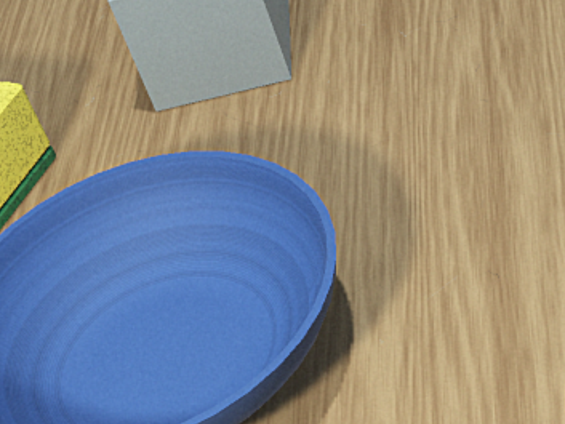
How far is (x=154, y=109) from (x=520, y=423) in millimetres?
244

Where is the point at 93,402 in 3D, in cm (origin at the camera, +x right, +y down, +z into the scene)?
(-6.3, 6.4, 54.7)

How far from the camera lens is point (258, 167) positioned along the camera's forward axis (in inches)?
22.19

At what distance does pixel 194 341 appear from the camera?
55.5 cm

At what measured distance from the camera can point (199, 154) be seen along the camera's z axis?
22.72 inches

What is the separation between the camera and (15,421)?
0.54m

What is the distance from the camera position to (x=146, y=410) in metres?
0.54

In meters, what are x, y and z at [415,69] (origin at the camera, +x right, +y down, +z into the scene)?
(0.053, -0.057, 0.640)

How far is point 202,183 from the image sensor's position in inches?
22.86

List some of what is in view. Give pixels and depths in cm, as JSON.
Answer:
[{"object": "bowl", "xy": [138, 311], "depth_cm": 57.4}]

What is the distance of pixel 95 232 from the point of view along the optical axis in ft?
1.93

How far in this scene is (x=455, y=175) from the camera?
1.921 feet
